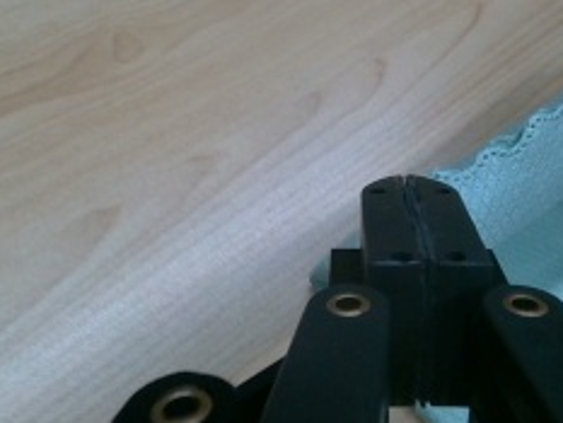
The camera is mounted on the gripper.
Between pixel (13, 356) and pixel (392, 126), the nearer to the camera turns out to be pixel (13, 356).
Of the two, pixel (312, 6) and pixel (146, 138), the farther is pixel (312, 6).
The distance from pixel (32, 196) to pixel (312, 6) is 132 millimetres.
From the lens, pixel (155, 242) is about 169 millimetres away.
